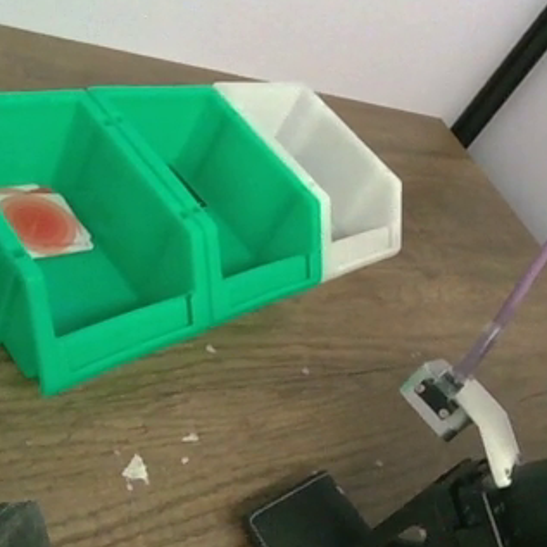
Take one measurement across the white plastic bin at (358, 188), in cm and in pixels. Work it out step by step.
Physical span ≈ 18.9 cm
Opposite edges: (278, 82), (378, 260)
Span in pixels = sqrt((378 - 278)^2 + (260 - 82)^2) = 204 px
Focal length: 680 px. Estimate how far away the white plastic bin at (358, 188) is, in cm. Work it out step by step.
Depth = focal length * physical span / span in pixels = 680 * 18.9 / 204 = 63.0 cm
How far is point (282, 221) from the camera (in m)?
0.532
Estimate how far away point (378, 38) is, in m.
0.814
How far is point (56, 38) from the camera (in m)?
0.627
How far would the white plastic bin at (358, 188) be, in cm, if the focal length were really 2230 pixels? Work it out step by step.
Depth = focal length * physical span / span in pixels = 2230 * 18.9 / 204 = 206.6 cm
